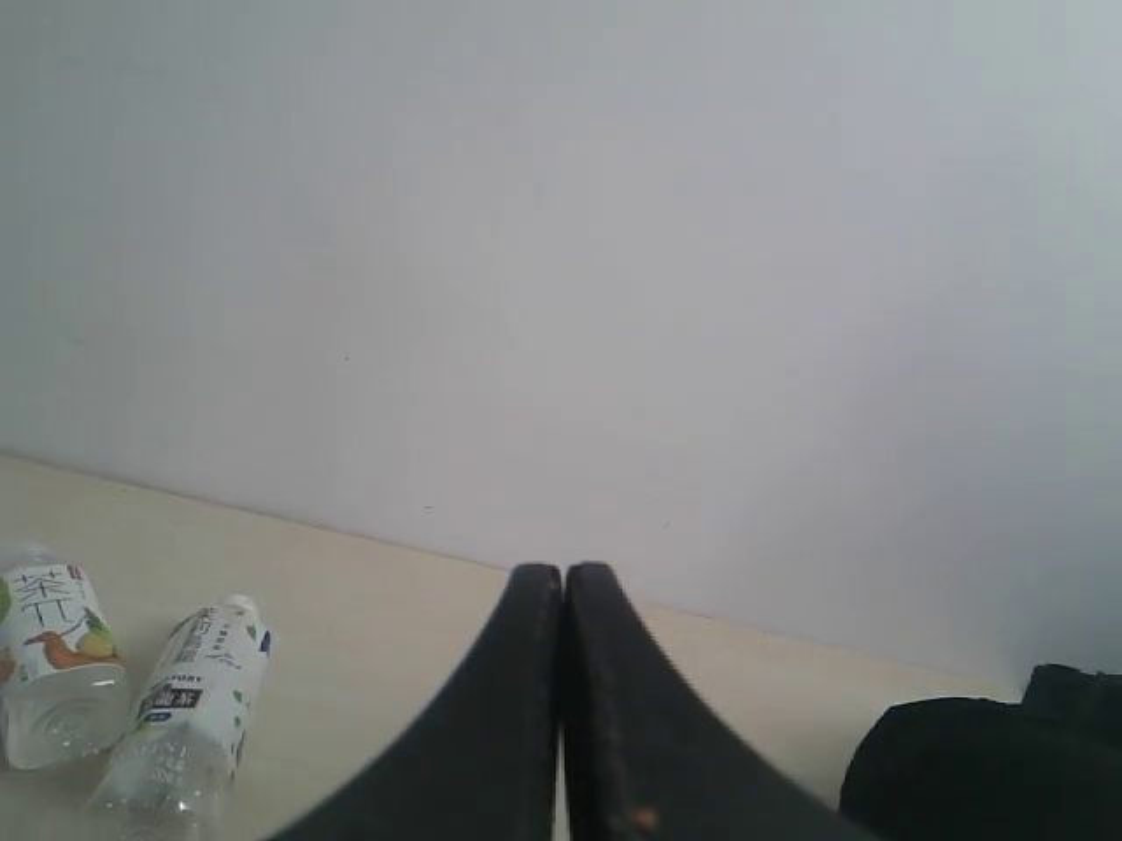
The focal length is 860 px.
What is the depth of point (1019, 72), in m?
0.621
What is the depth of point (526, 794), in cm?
6.6
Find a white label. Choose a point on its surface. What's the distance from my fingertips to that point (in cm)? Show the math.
Where the fingertips would meet: at (569, 628), depth ≈ 12.0 cm
White label: at (204, 684), depth ≈ 48.5 cm
Forward = object depth - fingertip depth = 48.5 - 12.0 = 36.5 cm
Right of the fingertips ≈ -19.8 cm
Down from the fingertips ≈ 13.2 cm
Total distance = √(forward² + right² + down²) = √(36.5² + (-19.8)² + 13.2²) = 43.6 cm
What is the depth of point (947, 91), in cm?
63.0
